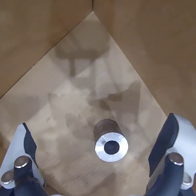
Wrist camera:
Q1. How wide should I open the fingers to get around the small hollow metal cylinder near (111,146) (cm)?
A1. Somewhere near 3.7 centimetres.

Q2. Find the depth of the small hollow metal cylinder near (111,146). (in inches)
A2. Looks like 6.6 inches.

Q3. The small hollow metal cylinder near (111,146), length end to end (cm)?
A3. It measures roughly 5.6 centimetres.

